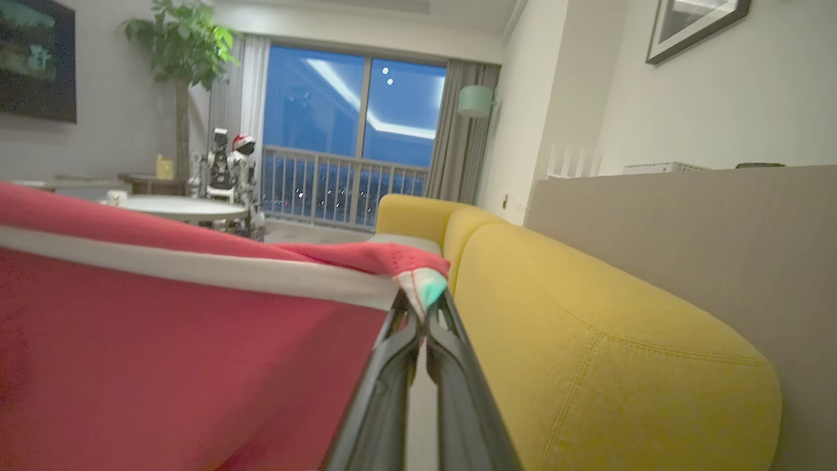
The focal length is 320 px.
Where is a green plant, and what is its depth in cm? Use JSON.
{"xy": [179, 42], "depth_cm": 248.9}
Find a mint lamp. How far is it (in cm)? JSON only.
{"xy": [475, 101], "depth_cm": 280.2}
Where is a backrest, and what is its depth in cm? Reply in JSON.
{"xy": [589, 341], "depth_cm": 38.9}
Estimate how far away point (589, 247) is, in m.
0.962
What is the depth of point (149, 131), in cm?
271.5
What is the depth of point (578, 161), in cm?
150.3
